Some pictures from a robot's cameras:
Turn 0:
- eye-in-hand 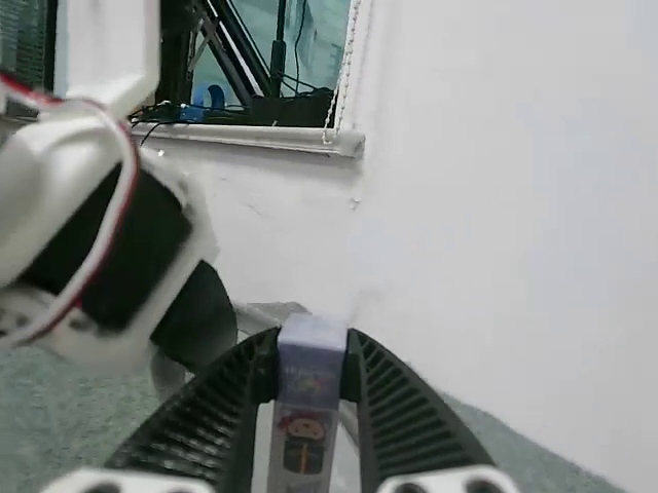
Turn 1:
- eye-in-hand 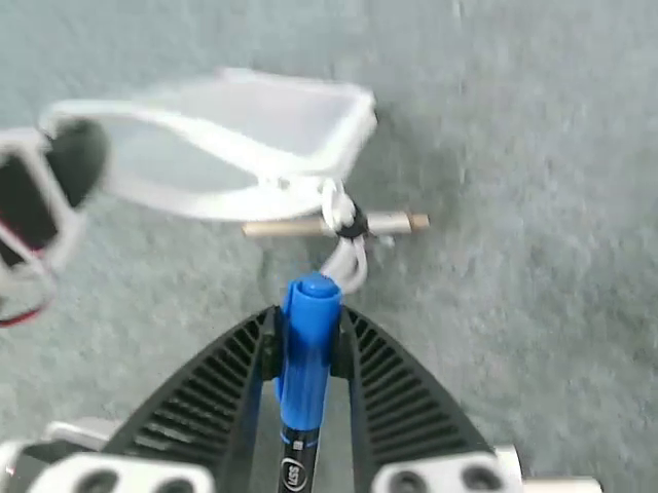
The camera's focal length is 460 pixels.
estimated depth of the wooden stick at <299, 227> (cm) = 36
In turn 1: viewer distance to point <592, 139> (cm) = 33
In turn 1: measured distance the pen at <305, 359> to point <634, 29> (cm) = 41
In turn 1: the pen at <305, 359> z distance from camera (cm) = 13
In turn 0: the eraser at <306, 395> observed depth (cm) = 12
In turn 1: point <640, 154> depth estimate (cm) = 32
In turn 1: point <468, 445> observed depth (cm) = 9
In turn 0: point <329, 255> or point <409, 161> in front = point <409, 161>
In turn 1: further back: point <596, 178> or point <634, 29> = point <634, 29>
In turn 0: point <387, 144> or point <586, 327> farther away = point <387, 144>
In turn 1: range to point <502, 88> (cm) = 40
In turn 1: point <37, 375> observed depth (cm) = 38
